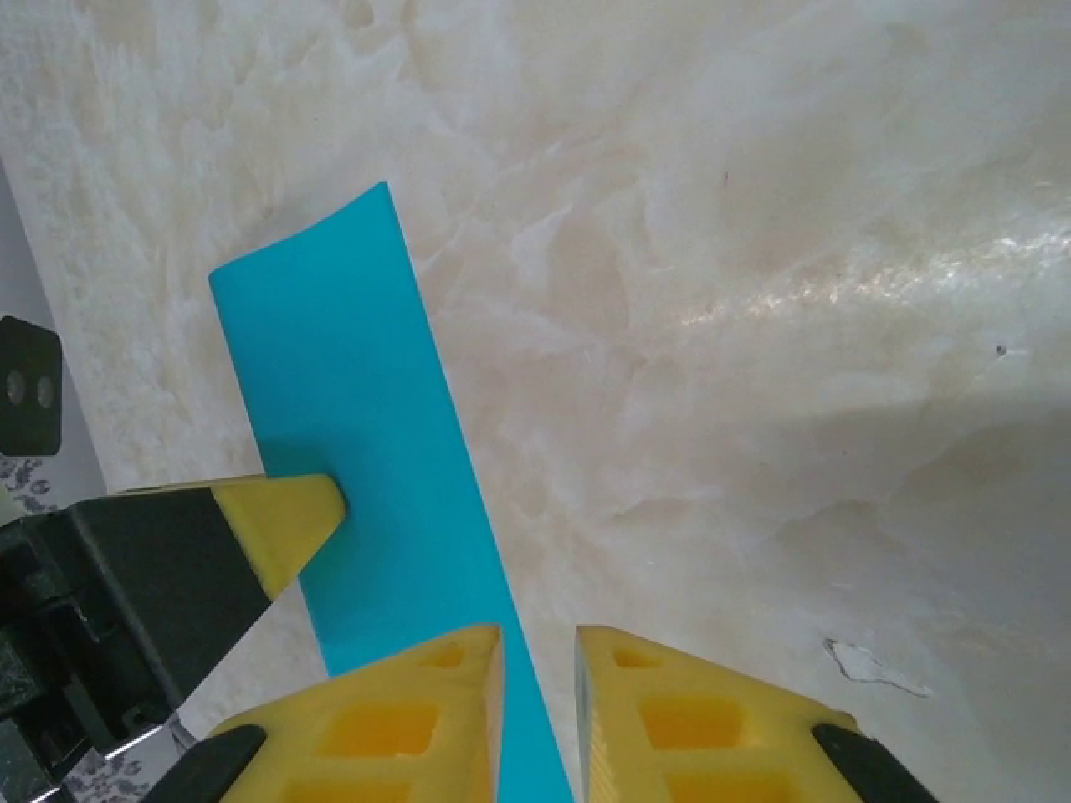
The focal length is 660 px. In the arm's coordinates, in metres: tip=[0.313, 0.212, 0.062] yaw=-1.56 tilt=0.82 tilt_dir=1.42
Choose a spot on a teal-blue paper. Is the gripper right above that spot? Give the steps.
Teal-blue paper: at (322, 310)
Where the gripper would land: (732, 529)
Offset right in the picture ≈ -0.146 m
Offset up in the picture ≈ 0.025 m
Picture right, in the arm's axes = (cos(yaw), sin(yaw)) = (cos(-1.56), sin(-1.56)) = (0.011, -1.000)
Picture up, in the arm's axes = (-sin(yaw), cos(yaw)) = (1.000, 0.011)
Move = offset right × picture right + offset up × picture up = -0.146 × (0.011, -1.000) + 0.025 × (1.000, 0.011) = (0.023, 0.146) m
Goal = tip + move = (0.313, 0.212) + (0.023, 0.146) = (0.336, 0.358) m
Length of the move = √(0.023² + 0.146²) = 0.148 m
Lined up (within 0.02 m)? 0.148 ≥ 0.02, so no
